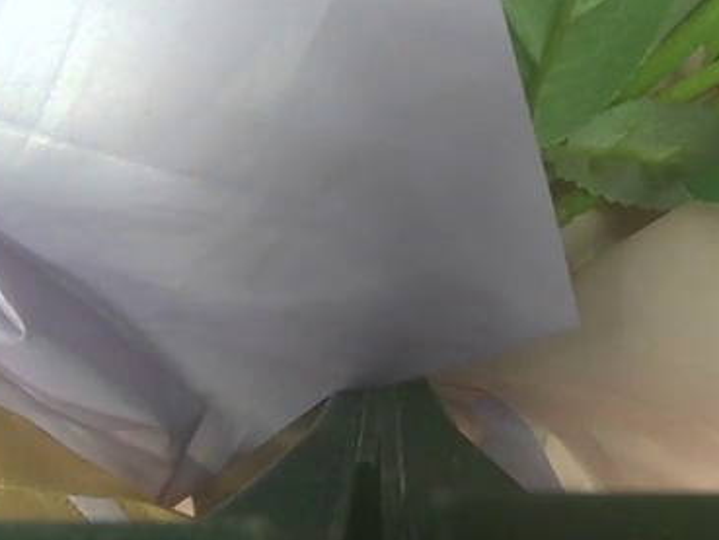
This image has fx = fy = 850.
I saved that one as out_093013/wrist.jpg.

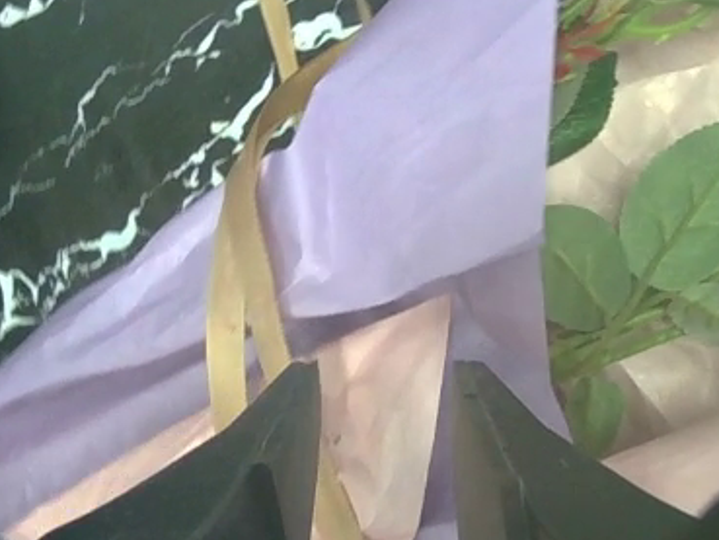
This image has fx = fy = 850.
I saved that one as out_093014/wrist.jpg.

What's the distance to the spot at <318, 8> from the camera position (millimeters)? The depth is 304 millimetres.
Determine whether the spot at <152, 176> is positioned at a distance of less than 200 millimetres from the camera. no
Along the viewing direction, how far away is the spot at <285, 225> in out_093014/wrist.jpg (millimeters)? About 214 millimetres.
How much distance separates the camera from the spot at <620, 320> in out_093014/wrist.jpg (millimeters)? The depth is 237 millimetres.
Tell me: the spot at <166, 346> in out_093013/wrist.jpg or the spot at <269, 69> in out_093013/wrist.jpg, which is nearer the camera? That would be the spot at <269, 69> in out_093013/wrist.jpg.
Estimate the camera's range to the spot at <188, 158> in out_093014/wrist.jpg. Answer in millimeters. 320 millimetres, roughly.
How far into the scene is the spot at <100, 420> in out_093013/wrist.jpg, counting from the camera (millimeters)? Its depth is about 114 millimetres.
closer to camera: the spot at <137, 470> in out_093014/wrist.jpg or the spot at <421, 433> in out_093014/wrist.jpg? The spot at <421, 433> in out_093014/wrist.jpg, it seems.
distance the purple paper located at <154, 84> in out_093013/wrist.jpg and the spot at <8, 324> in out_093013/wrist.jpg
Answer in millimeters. roughly 36 millimetres
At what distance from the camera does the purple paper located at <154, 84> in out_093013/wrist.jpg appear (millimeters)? Its depth is about 88 millimetres.
